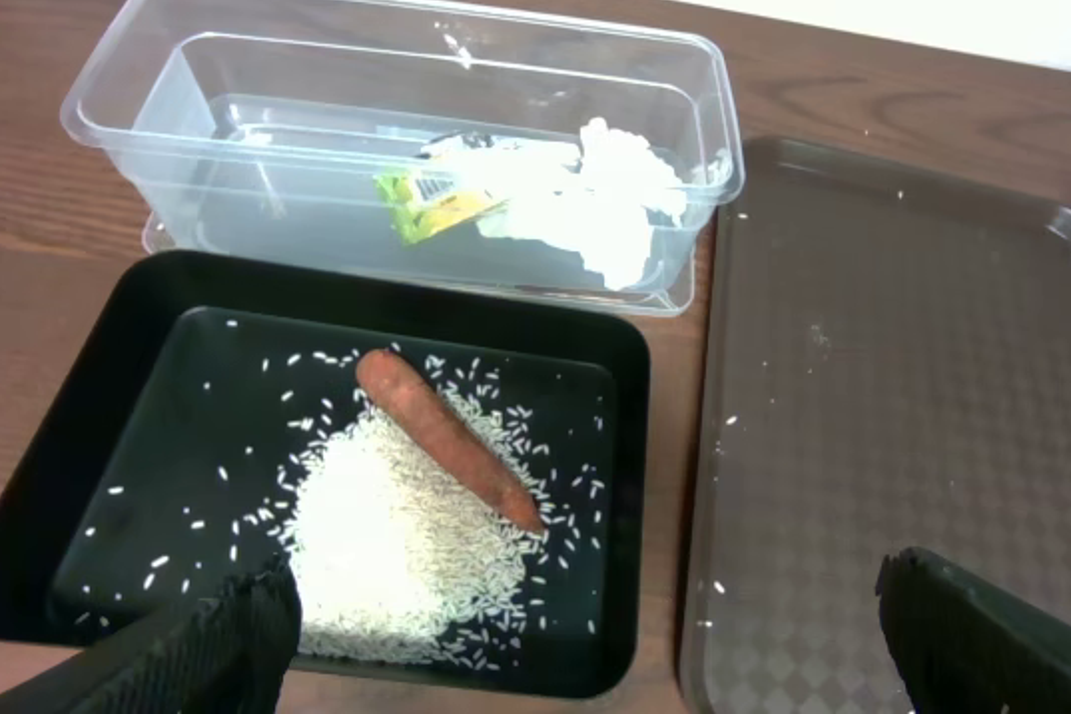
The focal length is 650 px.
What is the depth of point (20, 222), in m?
0.377
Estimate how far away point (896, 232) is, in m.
0.464
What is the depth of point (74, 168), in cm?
39.9
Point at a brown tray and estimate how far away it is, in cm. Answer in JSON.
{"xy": [936, 415], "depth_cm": 39.2}
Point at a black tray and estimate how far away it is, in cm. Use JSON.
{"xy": [206, 314], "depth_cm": 35.8}
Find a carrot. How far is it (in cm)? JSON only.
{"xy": [391, 383], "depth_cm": 32.1}
